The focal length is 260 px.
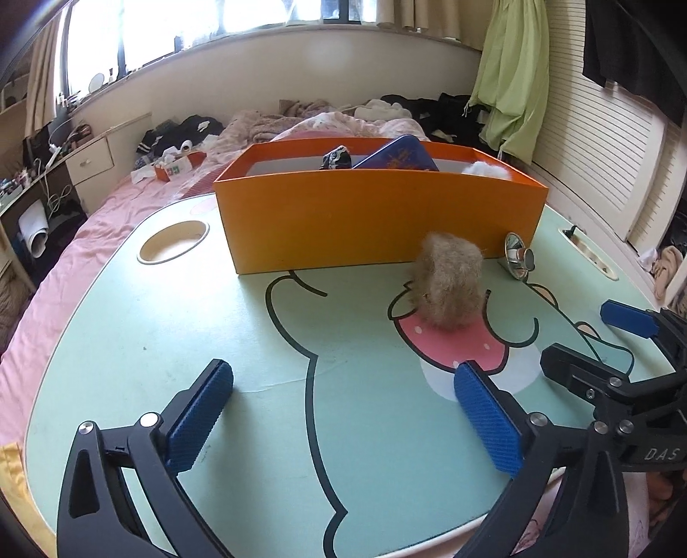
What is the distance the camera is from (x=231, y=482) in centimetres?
8.6

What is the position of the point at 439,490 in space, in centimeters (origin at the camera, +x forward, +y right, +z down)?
(8.4, 4.2, 8.5)

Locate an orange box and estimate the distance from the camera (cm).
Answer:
(378,219), 17.2 cm

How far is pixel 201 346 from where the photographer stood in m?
0.14

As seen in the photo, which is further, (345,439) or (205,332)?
(205,332)

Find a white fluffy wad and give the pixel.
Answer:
[487,168]

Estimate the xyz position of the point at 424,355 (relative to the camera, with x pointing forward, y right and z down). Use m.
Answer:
(0.140, 0.046, 0.035)

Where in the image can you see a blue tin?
(402, 157)

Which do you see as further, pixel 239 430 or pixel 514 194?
pixel 514 194

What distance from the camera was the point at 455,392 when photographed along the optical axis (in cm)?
11.9

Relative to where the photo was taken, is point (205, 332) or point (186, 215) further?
point (186, 215)

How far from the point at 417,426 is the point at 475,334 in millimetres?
74

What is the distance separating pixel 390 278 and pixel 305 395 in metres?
0.10

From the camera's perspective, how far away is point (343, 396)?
0.399 feet

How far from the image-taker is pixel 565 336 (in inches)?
5.79

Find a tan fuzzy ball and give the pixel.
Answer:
(449, 281)

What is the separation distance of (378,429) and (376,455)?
13 mm

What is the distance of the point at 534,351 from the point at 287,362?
0.16 metres

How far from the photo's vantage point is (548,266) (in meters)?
0.21

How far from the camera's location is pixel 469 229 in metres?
0.19

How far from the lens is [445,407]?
0.378 feet
